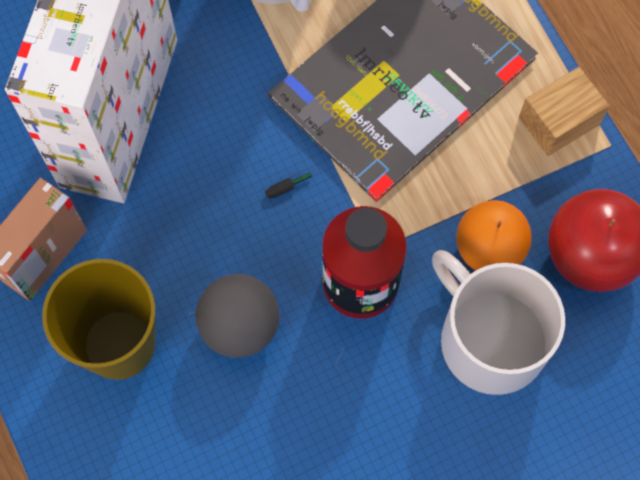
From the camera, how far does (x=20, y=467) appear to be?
1.601 m

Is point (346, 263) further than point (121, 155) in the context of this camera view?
No

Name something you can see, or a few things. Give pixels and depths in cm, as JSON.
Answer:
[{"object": "cup", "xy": [102, 318], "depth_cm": 102.1}, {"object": "plug", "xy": [284, 186], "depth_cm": 105.1}]

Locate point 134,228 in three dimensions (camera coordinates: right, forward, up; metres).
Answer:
(-0.156, 1.050, 0.010)

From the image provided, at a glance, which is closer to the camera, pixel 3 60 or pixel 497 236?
pixel 497 236

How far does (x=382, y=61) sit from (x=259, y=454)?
0.355 metres

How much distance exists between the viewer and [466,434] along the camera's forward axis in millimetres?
993

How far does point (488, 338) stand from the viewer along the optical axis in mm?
1014

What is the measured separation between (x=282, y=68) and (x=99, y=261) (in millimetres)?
267

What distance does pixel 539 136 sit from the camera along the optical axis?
41.76 inches

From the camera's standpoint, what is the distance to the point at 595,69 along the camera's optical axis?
178.1 cm

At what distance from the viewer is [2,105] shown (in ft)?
3.565

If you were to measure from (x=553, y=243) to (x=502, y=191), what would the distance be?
0.274 ft

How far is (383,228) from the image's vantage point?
904 millimetres

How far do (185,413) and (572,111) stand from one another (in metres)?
0.405

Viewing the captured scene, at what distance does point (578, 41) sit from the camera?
1.796 metres

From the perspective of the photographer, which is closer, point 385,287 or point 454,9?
point 385,287

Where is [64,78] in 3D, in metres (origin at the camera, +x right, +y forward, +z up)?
(-0.181, 0.880, 0.114)
